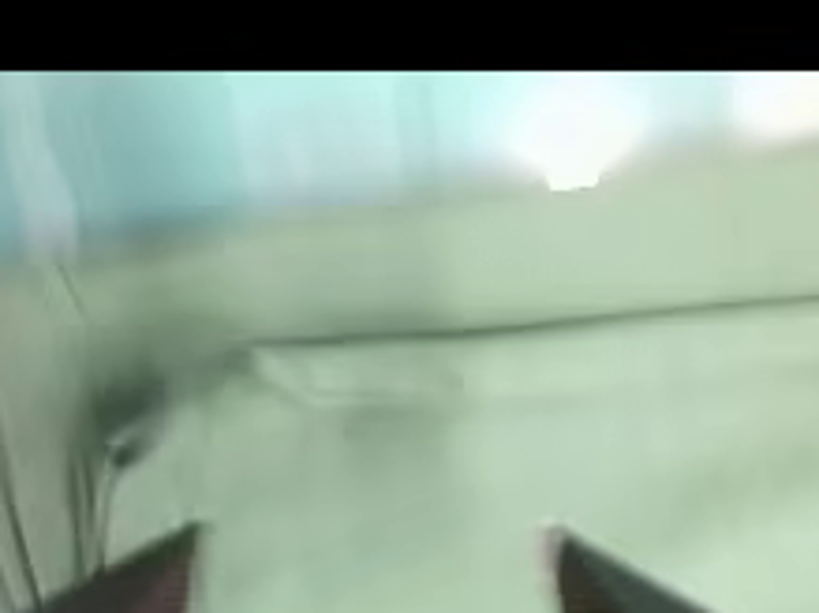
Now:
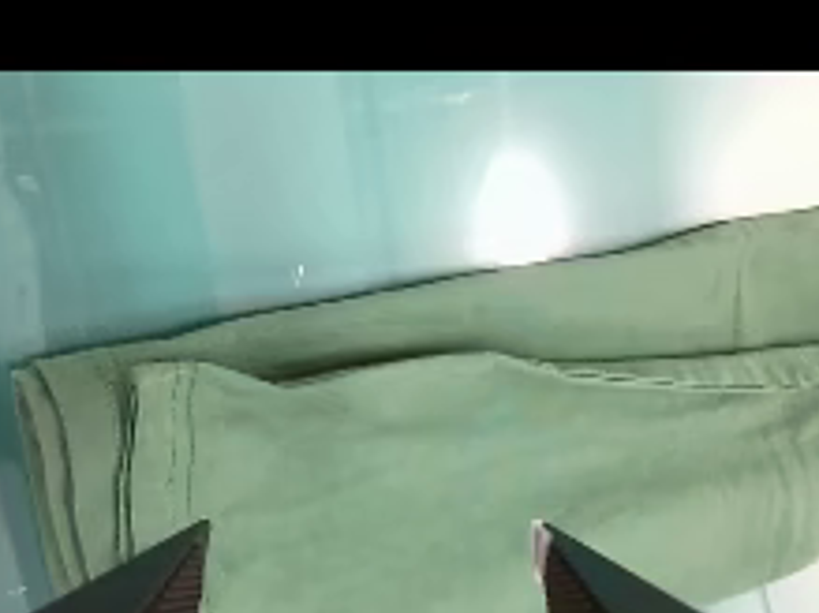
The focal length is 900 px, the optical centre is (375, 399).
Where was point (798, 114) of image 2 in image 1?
out of view
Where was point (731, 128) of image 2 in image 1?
out of view
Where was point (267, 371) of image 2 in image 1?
moved
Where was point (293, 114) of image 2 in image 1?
out of view
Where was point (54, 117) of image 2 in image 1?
out of view
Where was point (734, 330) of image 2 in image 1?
out of view
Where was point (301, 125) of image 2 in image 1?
out of view
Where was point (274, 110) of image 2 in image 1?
out of view
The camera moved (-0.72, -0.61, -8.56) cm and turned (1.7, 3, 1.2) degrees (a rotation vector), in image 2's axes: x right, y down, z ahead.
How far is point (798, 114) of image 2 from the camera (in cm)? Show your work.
In image 1: out of view, so can't triangulate
Depth by eye ≈ 41.4 cm
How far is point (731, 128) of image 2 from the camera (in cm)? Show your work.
In image 1: out of view, so can't triangulate
Depth by eye ≈ 39.5 cm
